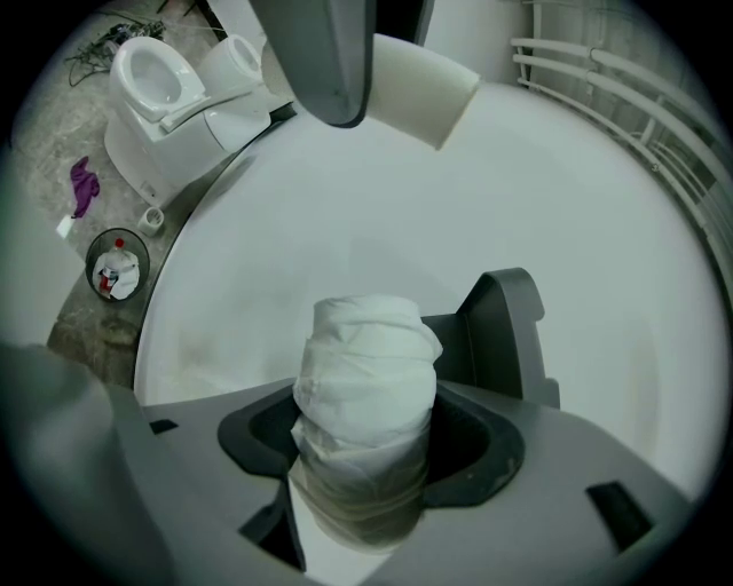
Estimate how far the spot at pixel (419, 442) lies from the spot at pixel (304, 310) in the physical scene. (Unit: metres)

0.172

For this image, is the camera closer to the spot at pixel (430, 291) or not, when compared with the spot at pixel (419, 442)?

No.

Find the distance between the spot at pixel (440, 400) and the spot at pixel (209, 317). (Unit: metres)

0.352

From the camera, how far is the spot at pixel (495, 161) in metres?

0.232

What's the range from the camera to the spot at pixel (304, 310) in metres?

0.195

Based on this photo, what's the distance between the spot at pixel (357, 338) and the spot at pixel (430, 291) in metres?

0.129

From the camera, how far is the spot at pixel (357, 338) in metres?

0.065

